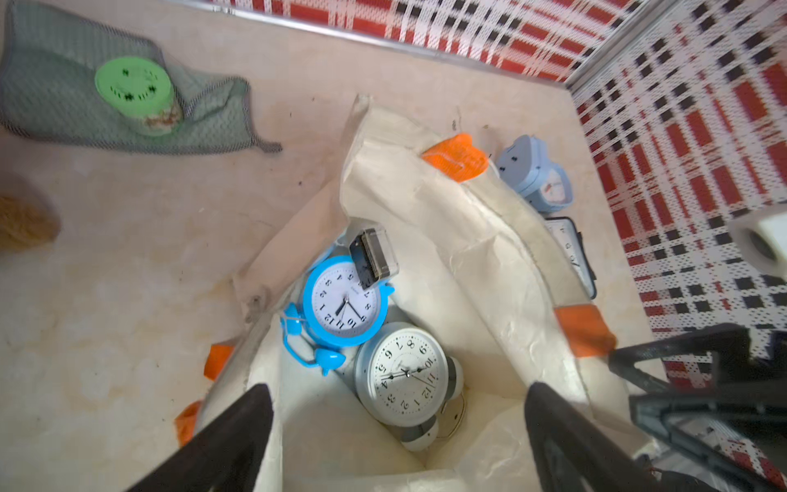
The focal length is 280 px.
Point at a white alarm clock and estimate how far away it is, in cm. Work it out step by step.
Pixel: (403, 374)
Edges: (359, 350), (445, 402)
Apparent size = √((445 − 359)² + (402 − 350)²) = 100 px
Actual size ≈ 11.9 cm
Distance = focal length × actual size / apparent size = 280 × 11.9 / 100 = 33.3 cm
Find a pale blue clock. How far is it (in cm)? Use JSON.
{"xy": [537, 174], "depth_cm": 45.6}
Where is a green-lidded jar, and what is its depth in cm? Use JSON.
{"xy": [136, 84], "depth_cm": 31.8}
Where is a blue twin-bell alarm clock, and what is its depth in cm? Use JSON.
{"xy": [344, 301], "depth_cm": 34.6}
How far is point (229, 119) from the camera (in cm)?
38.7
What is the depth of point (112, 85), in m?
0.308
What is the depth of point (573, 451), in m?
0.070
